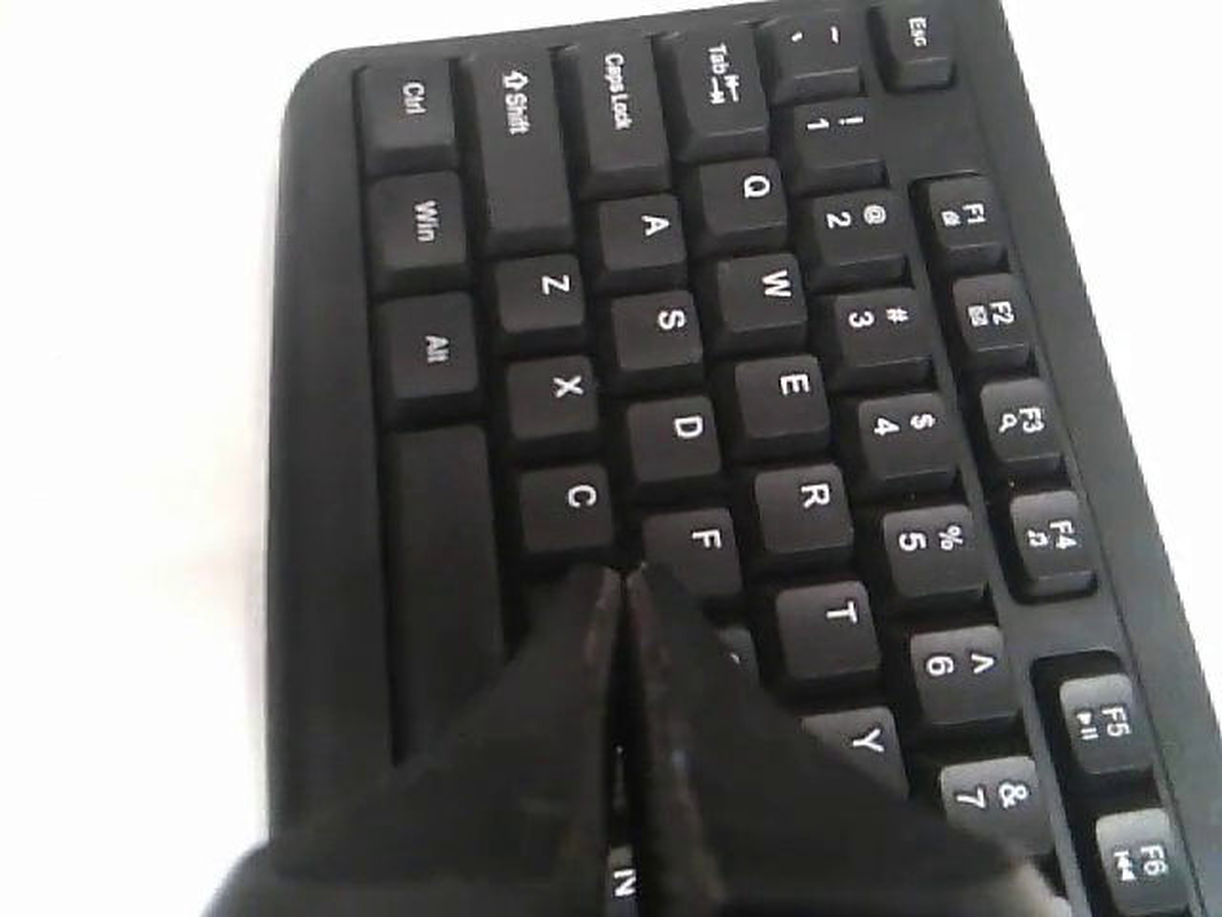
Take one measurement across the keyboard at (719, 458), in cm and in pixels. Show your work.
Physical span ≈ 14.5 cm
Edge pixels: (272, 458), (1135, 458)
Apparent span = 1135 − 272 = 863 px
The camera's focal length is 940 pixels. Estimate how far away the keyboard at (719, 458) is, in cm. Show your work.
Depth = focal length × physical span ÷ apparent span = 940 × 14.5 ÷ 863 = 15.8 cm
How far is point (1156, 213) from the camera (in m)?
0.192
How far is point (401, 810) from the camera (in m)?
0.062
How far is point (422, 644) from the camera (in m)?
0.146
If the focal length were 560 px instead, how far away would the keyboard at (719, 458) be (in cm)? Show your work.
Depth = focal length × physical span ÷ apparent span = 560 × 14.5 ÷ 863 = 9.4 cm
